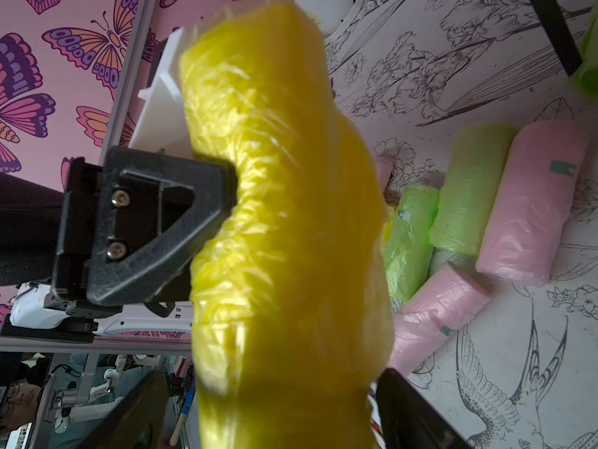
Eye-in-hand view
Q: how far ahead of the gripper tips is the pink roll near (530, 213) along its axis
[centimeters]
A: Roughly 16.5 cm
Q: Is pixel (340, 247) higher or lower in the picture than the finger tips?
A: Higher
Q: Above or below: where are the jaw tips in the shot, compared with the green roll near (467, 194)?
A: Below
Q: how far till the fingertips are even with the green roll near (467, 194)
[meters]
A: Roughly 0.217 m
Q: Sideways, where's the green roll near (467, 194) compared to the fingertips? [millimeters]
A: 208 mm to the right
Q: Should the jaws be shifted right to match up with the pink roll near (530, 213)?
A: Yes
